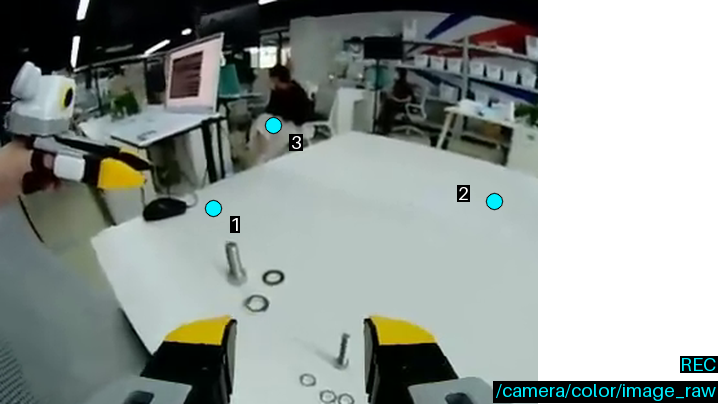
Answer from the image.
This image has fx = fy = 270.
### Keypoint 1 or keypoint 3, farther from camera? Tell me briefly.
Between keypoint 3 and keypoint 1, the one that lies farther from the camera is keypoint 3.

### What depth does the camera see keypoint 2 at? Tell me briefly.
Keypoint 2 has a depth from the camera of 0.57 metres.

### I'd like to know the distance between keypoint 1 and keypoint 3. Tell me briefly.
The vector from keypoint 1 to keypoint 3 has a length of 2.06 metres.

